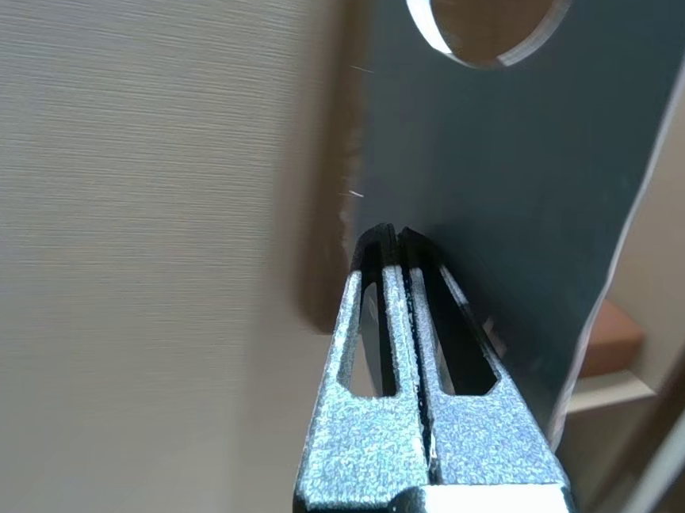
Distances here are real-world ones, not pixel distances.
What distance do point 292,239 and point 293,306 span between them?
0.095 feet

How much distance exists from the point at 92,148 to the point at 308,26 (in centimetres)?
7.2

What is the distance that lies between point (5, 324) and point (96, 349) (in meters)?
0.029

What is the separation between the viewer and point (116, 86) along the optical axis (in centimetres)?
14.4

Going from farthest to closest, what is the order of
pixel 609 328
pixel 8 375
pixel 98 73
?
pixel 609 328 → pixel 8 375 → pixel 98 73

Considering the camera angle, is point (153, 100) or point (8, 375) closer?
point (153, 100)

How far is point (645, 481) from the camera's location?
2.975 feet

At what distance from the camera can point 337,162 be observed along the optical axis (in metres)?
0.164

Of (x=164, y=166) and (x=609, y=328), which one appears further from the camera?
(x=609, y=328)

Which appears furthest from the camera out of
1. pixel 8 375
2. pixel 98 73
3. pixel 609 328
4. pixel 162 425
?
pixel 609 328

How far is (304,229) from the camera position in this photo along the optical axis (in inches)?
7.08

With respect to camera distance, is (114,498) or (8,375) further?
(114,498)

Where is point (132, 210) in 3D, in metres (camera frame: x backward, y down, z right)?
(-0.162, -0.014, -0.066)

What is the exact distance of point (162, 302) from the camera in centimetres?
18.1

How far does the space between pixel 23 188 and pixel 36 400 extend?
82mm

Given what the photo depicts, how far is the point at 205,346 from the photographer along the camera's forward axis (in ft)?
0.640

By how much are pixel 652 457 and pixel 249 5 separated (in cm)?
109.5

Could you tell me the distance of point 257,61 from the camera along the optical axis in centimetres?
15.2

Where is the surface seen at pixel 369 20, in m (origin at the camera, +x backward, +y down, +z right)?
(-0.145, -0.066, 0.008)

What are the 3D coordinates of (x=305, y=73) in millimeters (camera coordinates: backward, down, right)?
(-154, -55, -11)

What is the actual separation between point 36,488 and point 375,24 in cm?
21.3

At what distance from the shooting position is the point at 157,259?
0.172m

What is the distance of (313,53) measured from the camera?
0.151 m
